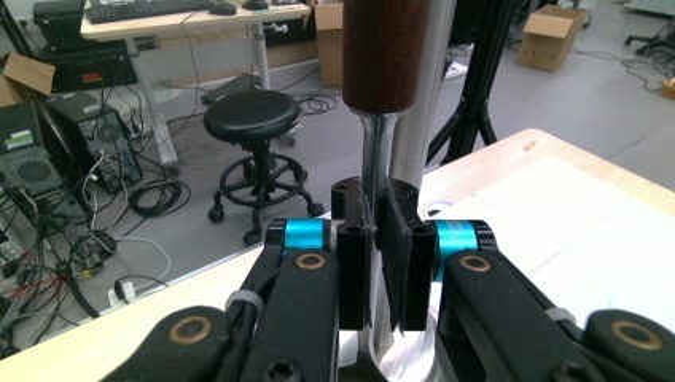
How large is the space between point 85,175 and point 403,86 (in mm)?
1544

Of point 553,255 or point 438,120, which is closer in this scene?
point 553,255

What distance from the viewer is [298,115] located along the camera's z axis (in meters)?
1.130

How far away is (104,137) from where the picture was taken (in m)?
1.325

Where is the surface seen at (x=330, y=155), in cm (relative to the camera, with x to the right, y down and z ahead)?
(-3.8, -18.1, 174.1)

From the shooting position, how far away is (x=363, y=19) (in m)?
0.081

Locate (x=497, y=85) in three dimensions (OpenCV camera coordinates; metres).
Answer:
(1.140, -0.758, 2.458)

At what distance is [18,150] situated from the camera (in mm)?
1080

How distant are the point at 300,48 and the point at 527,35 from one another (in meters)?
1.744

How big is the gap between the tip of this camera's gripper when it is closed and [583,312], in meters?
0.370

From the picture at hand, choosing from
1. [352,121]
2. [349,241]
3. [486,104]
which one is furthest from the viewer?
[352,121]

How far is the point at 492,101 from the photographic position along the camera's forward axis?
226.7 centimetres

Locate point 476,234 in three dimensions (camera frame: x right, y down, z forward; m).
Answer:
(0.033, 0.010, 0.082)

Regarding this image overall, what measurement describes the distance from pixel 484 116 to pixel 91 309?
157.9 cm

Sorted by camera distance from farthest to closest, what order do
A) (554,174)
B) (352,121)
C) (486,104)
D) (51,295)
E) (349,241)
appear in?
(352,121) → (486,104) → (51,295) → (554,174) → (349,241)

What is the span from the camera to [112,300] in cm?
110.1

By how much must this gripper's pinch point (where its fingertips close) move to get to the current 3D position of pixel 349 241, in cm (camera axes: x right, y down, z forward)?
(-0.7, 0.4, -3.3)

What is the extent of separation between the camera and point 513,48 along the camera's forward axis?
3.053 metres

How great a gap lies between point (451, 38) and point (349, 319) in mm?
3234

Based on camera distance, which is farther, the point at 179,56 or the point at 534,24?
the point at 534,24

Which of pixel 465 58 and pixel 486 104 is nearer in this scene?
pixel 486 104

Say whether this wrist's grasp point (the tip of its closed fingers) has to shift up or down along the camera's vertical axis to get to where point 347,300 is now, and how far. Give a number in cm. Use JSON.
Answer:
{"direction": "down", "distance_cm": 1.9}

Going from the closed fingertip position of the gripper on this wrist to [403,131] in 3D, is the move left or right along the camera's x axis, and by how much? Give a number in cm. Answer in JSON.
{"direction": "right", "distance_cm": 2.3}

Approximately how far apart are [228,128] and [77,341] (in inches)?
30.68

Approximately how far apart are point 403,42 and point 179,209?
59.49 inches

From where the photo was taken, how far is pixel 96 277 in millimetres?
1176

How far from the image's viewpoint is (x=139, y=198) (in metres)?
1.464
